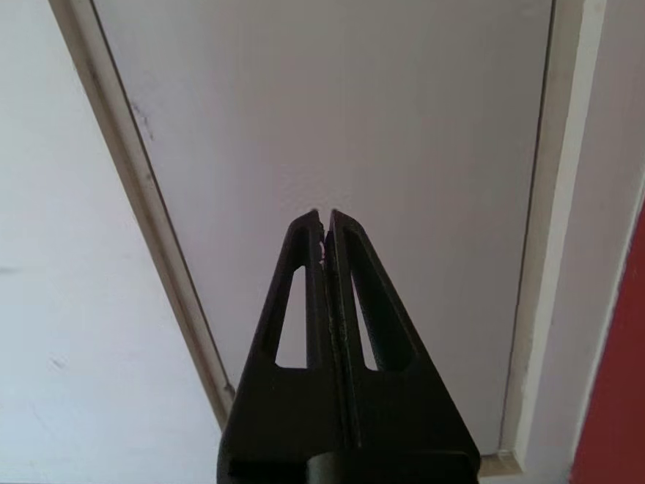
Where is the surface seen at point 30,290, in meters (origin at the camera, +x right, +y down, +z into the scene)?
(-0.447, 0.074, 0.693)

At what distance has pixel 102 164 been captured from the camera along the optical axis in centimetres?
58.8

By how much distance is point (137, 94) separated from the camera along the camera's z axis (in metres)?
0.57

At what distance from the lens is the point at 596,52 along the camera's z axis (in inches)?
21.50

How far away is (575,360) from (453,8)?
587 millimetres

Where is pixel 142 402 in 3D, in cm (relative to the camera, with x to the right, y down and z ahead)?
(-33.1, 29.5, 84.8)

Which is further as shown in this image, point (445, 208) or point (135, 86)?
point (445, 208)

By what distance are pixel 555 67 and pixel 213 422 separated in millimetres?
785

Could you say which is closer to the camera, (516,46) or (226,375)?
(516,46)

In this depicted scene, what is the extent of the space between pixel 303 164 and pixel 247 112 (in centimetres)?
10.1

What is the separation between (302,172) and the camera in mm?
644

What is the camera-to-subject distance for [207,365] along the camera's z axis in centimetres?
84.1

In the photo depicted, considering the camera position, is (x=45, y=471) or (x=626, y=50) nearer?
(x=626, y=50)

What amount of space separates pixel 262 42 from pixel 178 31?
9.6cm

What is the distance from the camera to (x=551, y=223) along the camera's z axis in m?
0.70

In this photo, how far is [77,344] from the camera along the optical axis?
758 mm

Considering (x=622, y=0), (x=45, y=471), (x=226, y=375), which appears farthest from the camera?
(x=45, y=471)

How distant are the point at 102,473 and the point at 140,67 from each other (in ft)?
2.80

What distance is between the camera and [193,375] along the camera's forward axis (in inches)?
32.03

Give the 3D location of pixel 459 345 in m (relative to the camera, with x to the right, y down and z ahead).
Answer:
(0.233, 0.176, 0.842)

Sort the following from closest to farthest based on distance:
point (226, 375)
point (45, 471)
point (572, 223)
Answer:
point (572, 223) → point (226, 375) → point (45, 471)

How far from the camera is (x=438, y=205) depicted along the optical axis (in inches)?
26.93

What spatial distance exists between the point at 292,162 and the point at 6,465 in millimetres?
914
